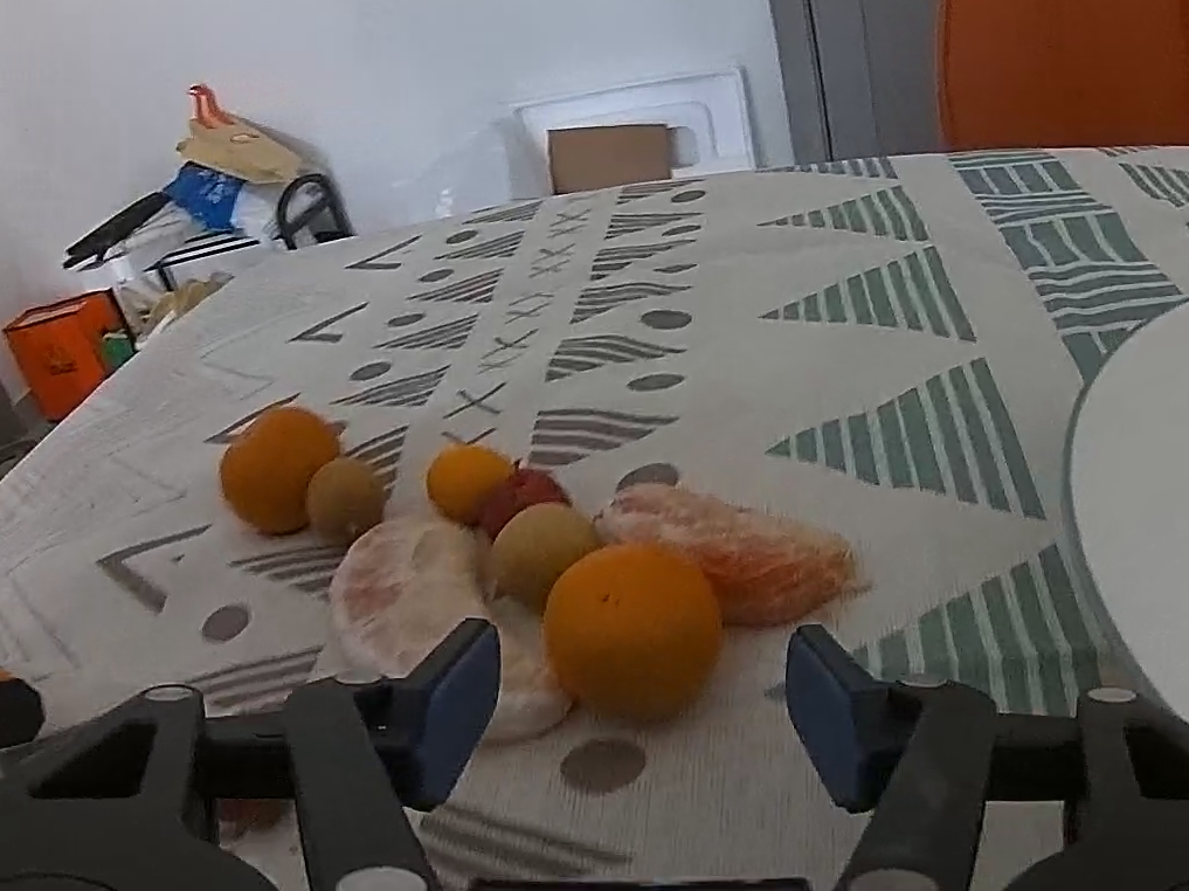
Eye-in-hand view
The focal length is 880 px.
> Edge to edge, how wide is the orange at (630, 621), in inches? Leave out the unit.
1.5
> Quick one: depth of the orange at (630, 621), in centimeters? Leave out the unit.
17.5
